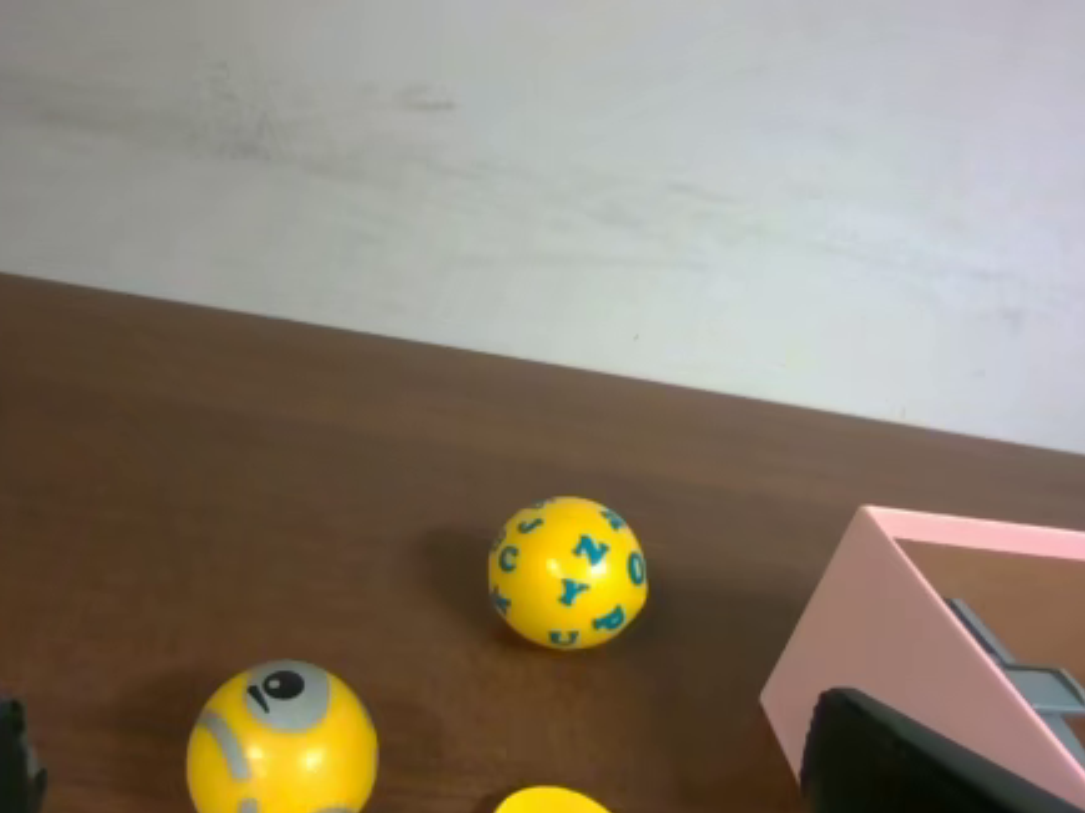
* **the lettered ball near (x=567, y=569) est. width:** 6.4 centimetres.
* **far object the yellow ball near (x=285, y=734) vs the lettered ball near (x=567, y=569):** The lettered ball.
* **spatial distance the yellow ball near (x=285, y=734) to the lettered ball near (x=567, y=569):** 13.5 centimetres.
